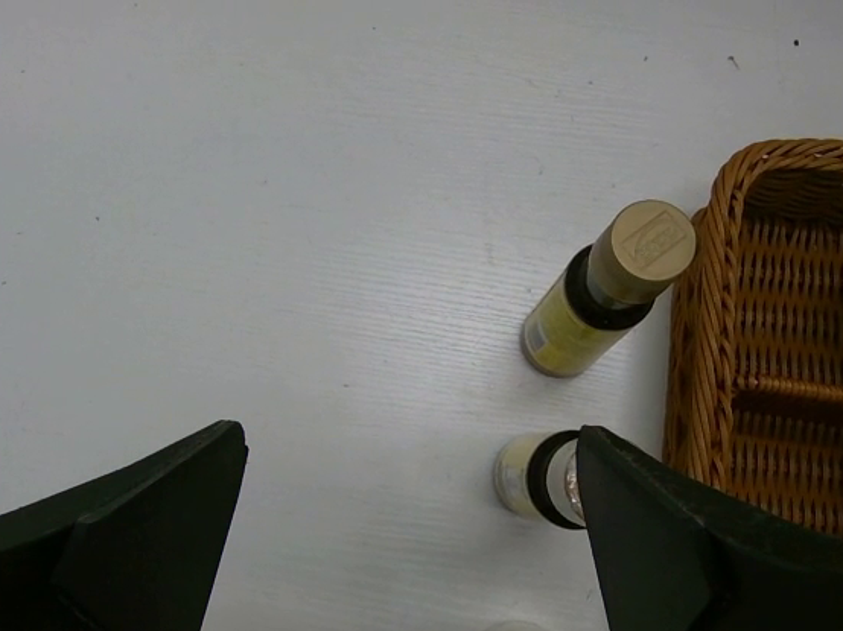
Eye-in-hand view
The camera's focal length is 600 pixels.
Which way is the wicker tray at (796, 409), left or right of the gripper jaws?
right
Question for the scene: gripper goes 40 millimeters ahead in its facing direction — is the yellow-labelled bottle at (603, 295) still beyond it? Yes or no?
Yes.
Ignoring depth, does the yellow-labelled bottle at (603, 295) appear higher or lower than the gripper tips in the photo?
Higher.
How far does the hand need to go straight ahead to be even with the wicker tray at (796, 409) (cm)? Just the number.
9.1
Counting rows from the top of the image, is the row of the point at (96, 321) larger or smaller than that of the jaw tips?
Smaller.
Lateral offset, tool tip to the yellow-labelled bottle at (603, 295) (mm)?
right: 67
